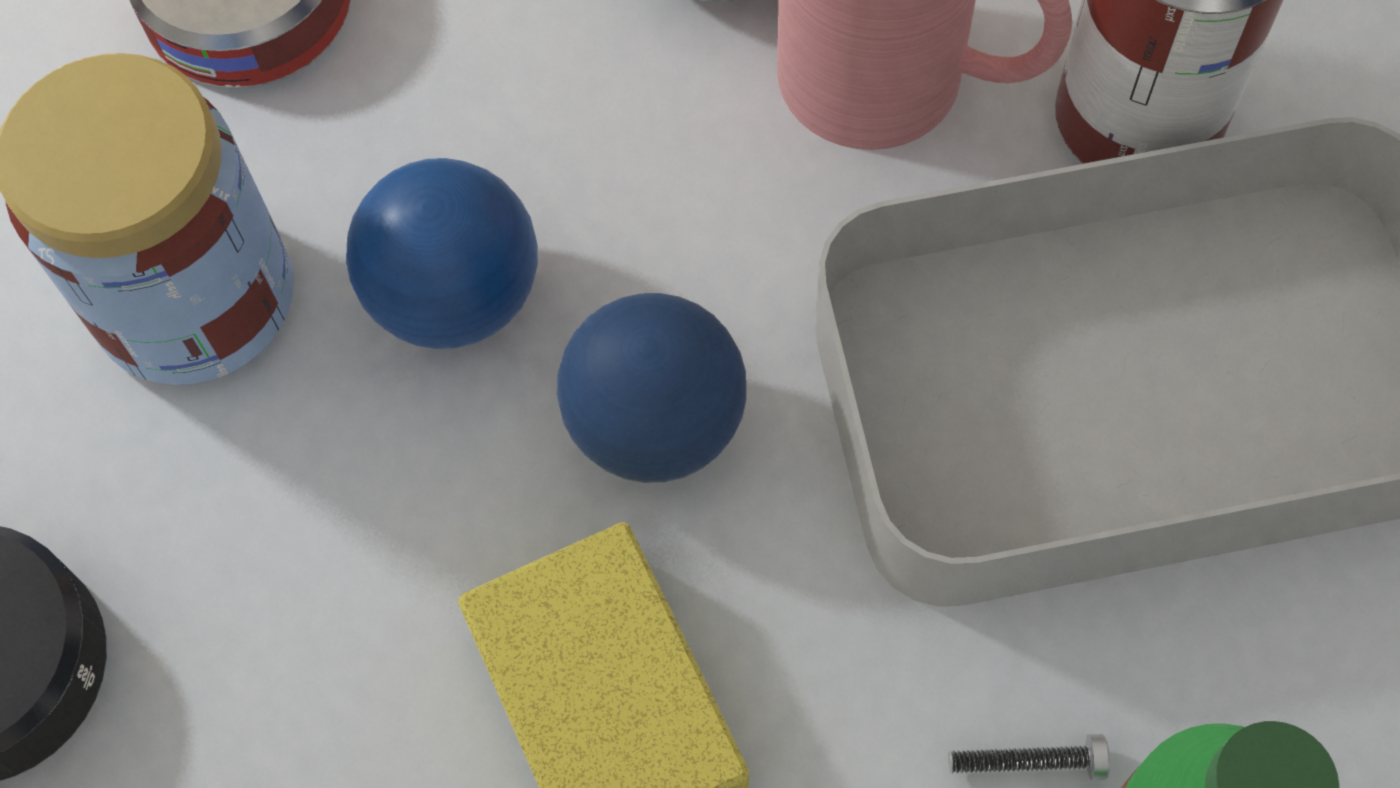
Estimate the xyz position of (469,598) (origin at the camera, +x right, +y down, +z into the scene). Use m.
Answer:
(-0.077, 0.069, 0.635)

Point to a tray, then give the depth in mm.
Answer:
[1120, 360], 698 mm

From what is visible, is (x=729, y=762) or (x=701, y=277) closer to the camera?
(x=729, y=762)

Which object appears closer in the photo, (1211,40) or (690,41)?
(1211,40)

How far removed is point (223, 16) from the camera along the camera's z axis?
0.730 metres

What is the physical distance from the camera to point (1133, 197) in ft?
2.324

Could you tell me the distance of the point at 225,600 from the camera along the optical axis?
672mm

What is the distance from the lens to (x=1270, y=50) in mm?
754

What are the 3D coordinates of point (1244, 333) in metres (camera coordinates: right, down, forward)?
(0.201, -0.022, 0.701)

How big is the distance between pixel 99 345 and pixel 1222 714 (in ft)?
1.395

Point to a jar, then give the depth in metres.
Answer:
(145, 217), 0.605 metres

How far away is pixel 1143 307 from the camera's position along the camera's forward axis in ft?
2.317

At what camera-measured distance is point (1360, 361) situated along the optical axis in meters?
0.695

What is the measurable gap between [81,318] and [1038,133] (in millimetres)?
366

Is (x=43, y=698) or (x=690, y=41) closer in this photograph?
(x=43, y=698)

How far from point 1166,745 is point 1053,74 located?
32.2 centimetres

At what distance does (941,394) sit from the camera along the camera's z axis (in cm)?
69.4

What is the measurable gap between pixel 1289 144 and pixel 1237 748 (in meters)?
0.298

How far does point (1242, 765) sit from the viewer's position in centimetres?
46.9
